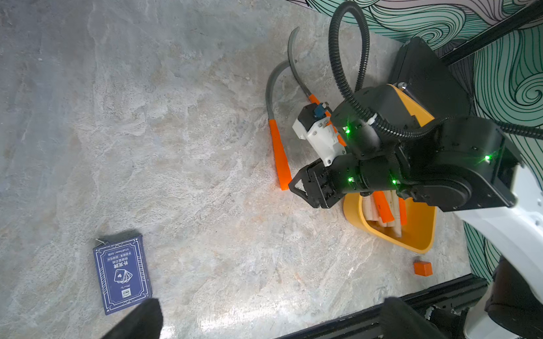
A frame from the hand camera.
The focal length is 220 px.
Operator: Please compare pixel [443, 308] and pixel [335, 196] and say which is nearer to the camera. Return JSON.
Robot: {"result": "pixel [335, 196]"}
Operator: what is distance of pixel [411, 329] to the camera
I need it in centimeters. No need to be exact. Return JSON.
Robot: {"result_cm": 7}
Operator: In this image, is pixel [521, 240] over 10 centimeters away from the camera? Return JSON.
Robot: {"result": true}
